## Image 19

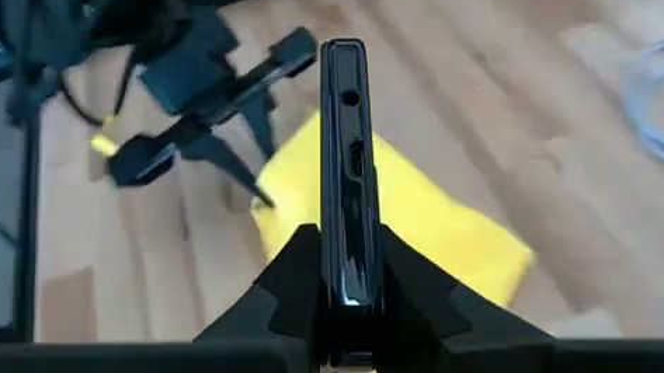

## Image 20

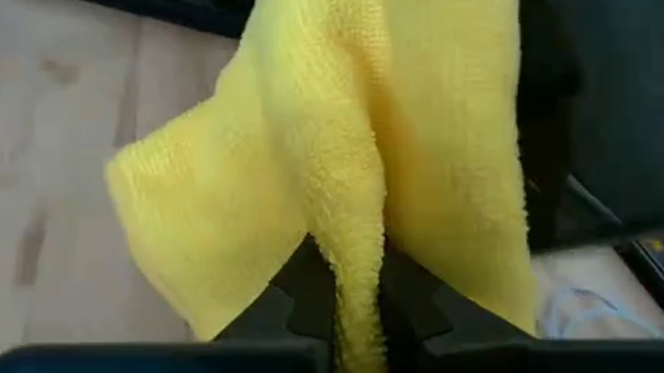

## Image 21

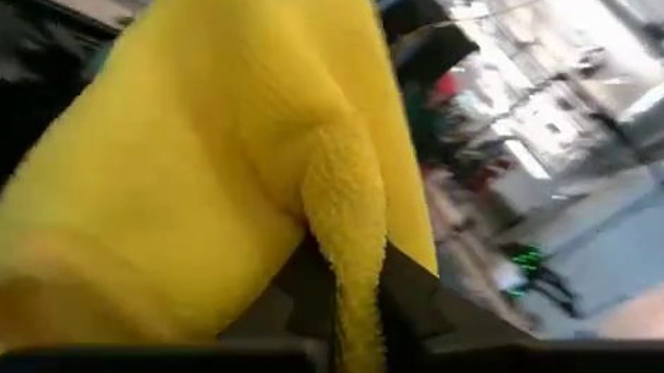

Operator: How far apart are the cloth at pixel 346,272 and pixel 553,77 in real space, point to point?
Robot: 406.5 centimetres.
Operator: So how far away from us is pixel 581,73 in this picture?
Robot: 359.7 centimetres.
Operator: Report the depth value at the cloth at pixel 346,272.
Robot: 8.0 centimetres.
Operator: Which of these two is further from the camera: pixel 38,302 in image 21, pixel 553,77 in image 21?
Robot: Pixel 553,77 in image 21.
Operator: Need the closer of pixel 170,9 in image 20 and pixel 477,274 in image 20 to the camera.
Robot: Pixel 477,274 in image 20.
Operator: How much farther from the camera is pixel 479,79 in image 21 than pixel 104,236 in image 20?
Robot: 354.4 centimetres.
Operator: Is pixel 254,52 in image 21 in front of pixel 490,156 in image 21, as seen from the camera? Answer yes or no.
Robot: Yes.
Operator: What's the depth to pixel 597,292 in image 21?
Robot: 348.7 centimetres.
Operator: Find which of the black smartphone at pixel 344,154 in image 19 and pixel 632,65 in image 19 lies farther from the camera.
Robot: Pixel 632,65 in image 19.
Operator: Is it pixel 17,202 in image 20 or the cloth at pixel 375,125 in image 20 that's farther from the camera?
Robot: Pixel 17,202 in image 20.
